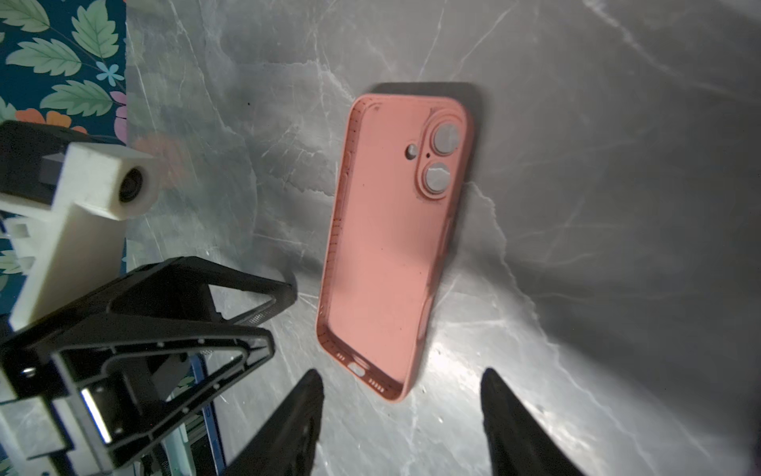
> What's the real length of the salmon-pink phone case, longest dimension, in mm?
151 millimeters.
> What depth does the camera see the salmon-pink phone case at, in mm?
145 millimeters.
